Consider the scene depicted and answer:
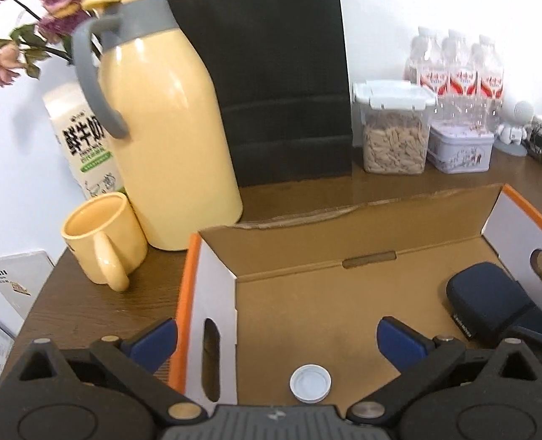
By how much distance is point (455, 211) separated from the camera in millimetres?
286

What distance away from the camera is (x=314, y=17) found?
1.116 feet

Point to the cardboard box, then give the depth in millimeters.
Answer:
[368, 231], 294 millimeters

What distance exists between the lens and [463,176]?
0.426 meters

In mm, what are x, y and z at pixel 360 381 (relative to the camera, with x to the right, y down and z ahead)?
(68, 122, 209)

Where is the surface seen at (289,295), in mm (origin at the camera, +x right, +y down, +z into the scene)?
(17, 71, 292)

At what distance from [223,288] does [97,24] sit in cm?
27.5

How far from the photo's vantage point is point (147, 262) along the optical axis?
0.367 m

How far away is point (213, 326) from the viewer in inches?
9.06

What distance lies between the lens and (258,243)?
291mm

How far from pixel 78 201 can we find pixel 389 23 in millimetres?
738

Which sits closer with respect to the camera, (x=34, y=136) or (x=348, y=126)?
(x=348, y=126)

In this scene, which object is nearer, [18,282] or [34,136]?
[34,136]

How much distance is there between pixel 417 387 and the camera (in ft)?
0.210

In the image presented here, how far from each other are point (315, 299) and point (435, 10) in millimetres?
517

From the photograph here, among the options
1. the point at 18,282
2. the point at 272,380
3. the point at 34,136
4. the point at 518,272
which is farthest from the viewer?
the point at 18,282

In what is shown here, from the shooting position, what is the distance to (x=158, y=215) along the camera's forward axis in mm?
347

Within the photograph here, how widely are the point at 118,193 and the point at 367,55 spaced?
0.443 meters
